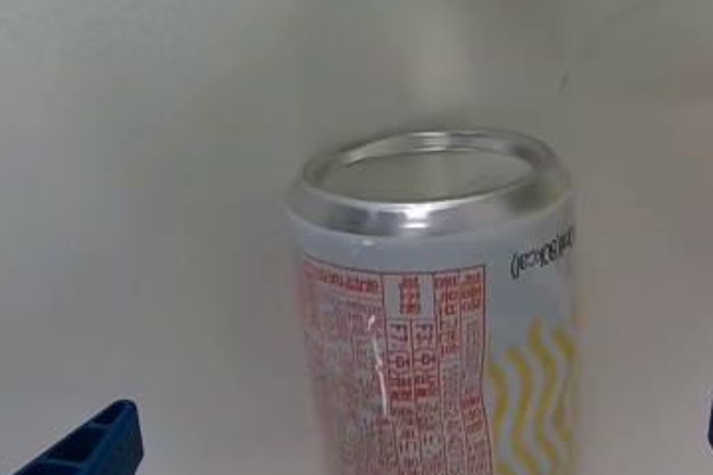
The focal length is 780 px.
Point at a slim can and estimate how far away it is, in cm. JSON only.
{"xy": [438, 313], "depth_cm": 12.3}
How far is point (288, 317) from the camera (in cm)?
17.3
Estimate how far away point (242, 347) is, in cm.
17.2
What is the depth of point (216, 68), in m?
0.153
